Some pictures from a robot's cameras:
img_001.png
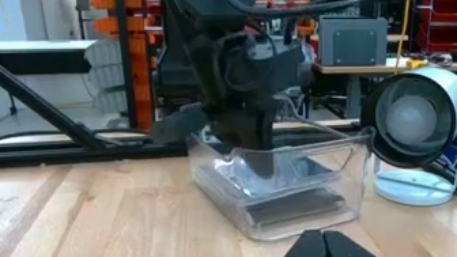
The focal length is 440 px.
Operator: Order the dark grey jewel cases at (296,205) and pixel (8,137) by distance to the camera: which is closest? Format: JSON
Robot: {"result": "dark grey jewel cases at (296,205)"}
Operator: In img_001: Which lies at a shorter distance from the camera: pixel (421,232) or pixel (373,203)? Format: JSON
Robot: {"result": "pixel (421,232)"}
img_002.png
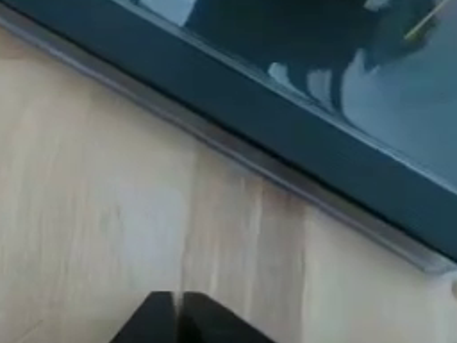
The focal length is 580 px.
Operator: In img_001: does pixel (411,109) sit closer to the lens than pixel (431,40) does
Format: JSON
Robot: {"result": true}
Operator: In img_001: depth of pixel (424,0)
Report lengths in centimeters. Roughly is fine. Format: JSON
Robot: {"result_cm": 341}
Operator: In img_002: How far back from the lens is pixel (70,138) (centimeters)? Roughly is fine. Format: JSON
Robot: {"result_cm": 11}
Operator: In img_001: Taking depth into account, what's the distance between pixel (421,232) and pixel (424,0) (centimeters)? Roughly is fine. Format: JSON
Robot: {"result_cm": 343}
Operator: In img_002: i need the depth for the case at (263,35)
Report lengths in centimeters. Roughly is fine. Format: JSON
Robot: {"result_cm": 13}
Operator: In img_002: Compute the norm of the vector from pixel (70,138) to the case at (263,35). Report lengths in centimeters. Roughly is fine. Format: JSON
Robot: {"result_cm": 5}
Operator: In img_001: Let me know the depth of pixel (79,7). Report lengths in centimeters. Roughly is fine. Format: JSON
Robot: {"result_cm": 452}
